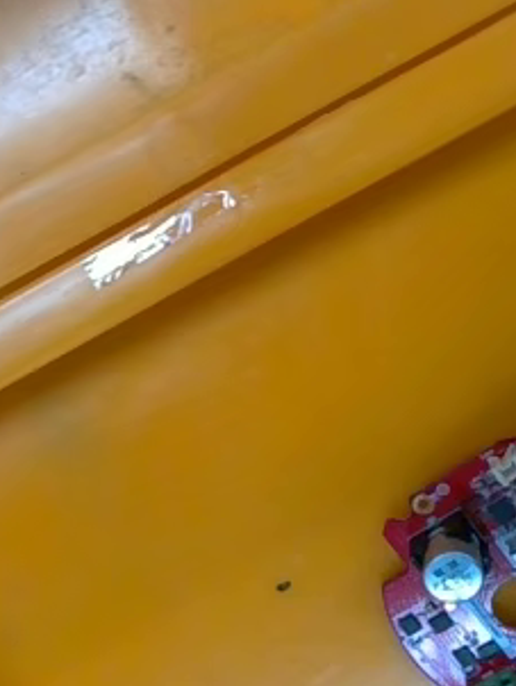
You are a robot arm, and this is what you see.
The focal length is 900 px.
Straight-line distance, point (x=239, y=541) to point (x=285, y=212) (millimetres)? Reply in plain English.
As the crow flies, point (x=239, y=541) to point (x=285, y=212) is 117 mm.
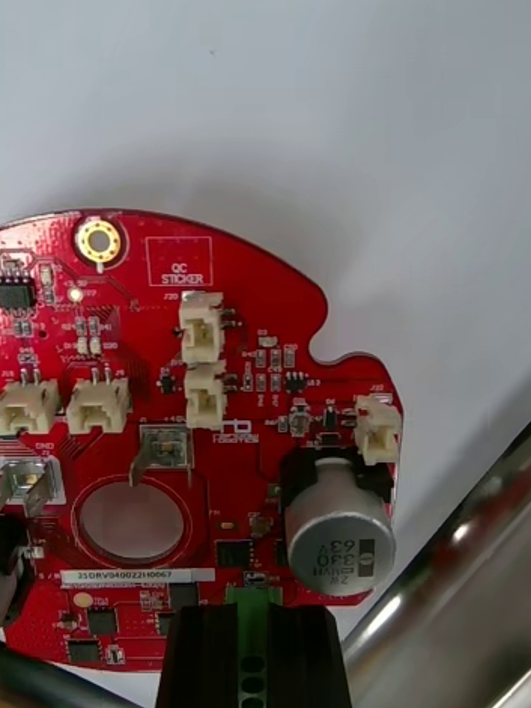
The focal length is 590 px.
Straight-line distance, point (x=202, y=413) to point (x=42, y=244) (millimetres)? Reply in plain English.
As the crow flies, point (x=202, y=413) to point (x=42, y=244) is 37 mm.
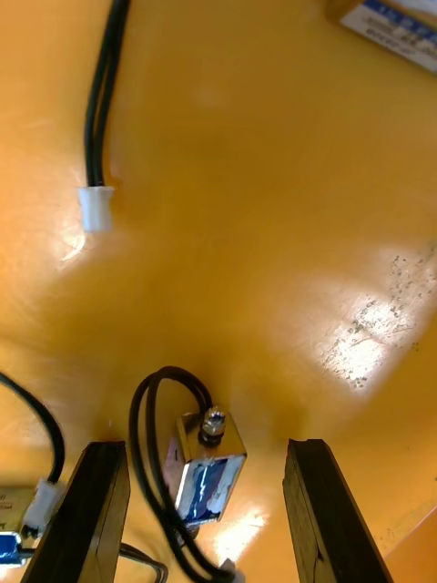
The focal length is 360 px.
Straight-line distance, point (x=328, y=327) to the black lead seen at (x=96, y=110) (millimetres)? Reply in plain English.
As the crow flies, point (x=328, y=327) to the black lead seen at (x=96, y=110) is 70 mm.
